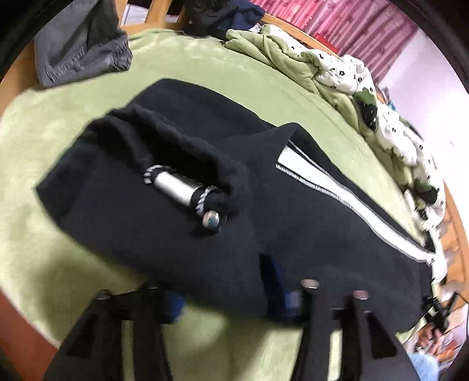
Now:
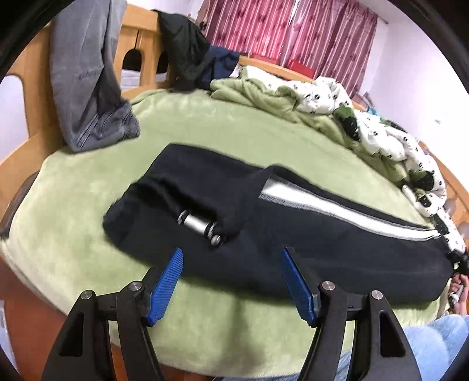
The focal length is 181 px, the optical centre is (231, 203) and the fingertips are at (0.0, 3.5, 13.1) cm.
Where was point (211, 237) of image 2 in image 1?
[203, 213]
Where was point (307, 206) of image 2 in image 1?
[325, 190]
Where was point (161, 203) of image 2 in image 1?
[126, 154]
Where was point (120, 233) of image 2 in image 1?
[61, 201]
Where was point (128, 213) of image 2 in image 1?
[75, 170]
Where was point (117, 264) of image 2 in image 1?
[57, 253]
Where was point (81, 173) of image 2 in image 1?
[40, 113]
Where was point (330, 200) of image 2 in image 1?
[346, 188]
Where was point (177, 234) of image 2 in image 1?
[145, 205]
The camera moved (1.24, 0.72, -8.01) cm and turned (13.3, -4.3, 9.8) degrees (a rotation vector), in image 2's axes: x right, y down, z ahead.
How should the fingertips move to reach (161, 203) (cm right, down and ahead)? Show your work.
In image 1: (126, 154)
Lens distortion: too large to triangulate
Depth by eye: about 20.1 cm
Right of the camera: about -8.3 cm
Down from the camera: about 0.0 cm
Offset = (right, down, depth) - fingertips = (-8.3, 0.0, 20.1) - (0.0, 3.5, 13.1) = (-8.3, -3.5, 7.0) cm
Would the fingertips close on that exact spot? no
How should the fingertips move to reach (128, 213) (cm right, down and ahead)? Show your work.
In image 1: (75, 170)
Lens distortion: too large to triangulate
Depth by eye: about 17.8 cm
Right of the camera: about -11.4 cm
Down from the camera: about 1.1 cm
Offset = (right, down, depth) - fingertips = (-11.4, 1.1, 17.8) - (0.0, 3.5, 13.1) = (-11.4, -2.4, 4.7) cm
Would the fingertips close on that exact spot? no
